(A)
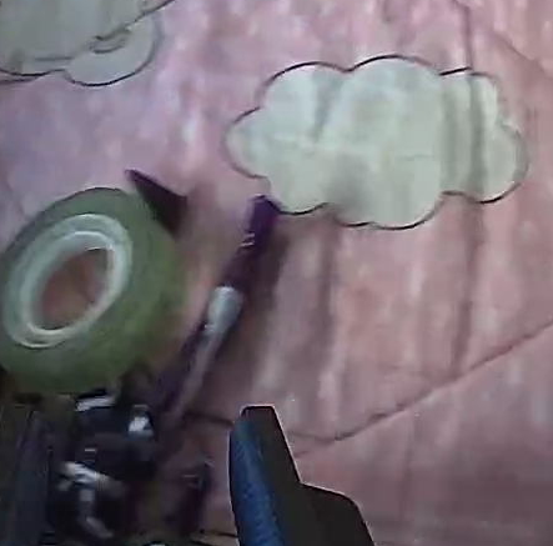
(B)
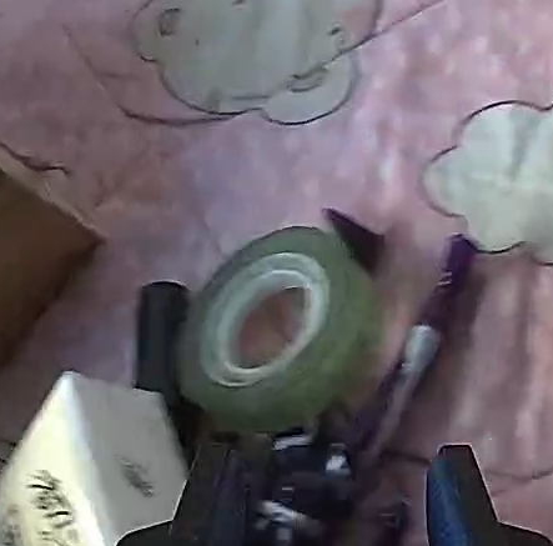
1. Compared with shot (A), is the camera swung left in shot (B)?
Yes.
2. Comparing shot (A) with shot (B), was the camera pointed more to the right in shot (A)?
Yes.
